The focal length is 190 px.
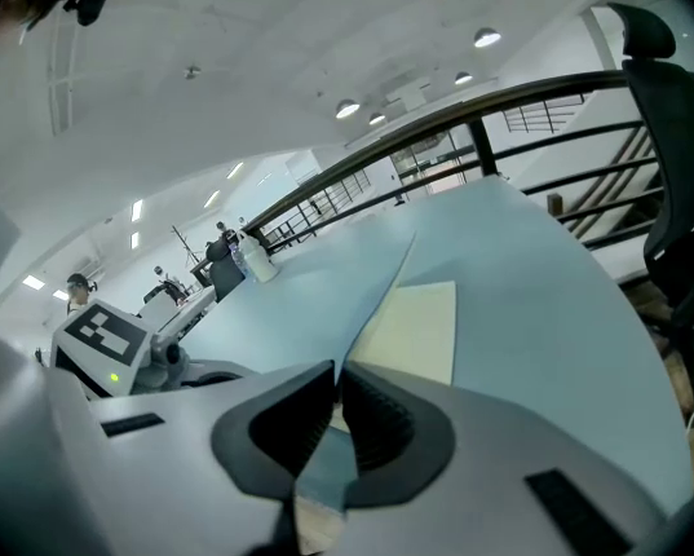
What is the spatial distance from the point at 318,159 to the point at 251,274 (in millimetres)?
5320

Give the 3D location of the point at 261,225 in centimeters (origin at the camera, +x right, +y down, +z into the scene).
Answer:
(-56.6, -34.4, 119.8)

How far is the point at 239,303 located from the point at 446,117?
3.409 ft

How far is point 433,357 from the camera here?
0.18m

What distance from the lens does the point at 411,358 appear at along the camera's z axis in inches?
7.66

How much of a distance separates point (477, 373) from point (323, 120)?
6.54m

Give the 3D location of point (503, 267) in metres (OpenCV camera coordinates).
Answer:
(0.216, -0.012, 0.230)

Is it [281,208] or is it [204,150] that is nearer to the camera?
[281,208]

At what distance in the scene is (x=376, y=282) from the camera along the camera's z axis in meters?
0.35

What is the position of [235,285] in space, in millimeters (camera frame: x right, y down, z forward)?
(-772, 57, 1245)

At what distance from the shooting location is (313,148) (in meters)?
4.48

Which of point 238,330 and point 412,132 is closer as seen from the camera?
point 238,330

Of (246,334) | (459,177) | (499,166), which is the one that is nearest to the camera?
(246,334)

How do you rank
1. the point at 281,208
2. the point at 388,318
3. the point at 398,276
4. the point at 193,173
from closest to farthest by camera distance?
1. the point at 388,318
2. the point at 398,276
3. the point at 281,208
4. the point at 193,173

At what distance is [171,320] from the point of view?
4.395 feet

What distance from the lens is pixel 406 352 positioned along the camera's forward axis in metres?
0.20

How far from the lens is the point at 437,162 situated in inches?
241.50

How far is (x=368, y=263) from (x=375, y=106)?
6.65m

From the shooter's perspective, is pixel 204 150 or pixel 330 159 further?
pixel 330 159

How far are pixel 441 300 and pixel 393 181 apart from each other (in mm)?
7647

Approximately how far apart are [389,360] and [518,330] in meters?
0.14

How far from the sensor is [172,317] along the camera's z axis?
134.9cm

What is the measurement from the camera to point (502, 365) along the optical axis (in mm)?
143
